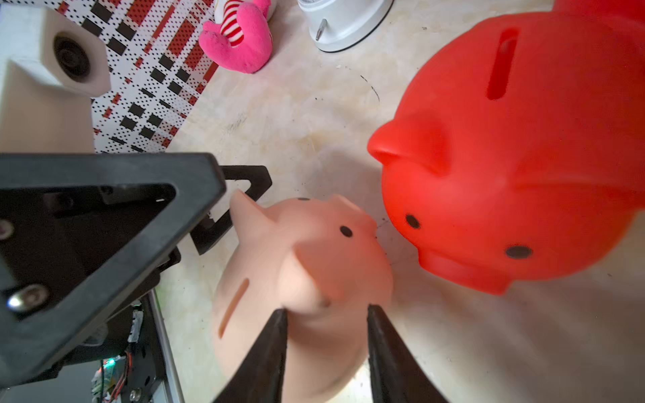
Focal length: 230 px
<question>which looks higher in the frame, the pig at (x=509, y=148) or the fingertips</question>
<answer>The pig at (x=509, y=148)</answer>
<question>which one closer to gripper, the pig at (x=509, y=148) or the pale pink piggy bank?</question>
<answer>The pale pink piggy bank</answer>
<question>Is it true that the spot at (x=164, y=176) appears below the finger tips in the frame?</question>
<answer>No</answer>
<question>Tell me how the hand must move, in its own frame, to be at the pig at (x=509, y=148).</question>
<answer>62 mm right, 68 mm up, 13 mm forward</answer>
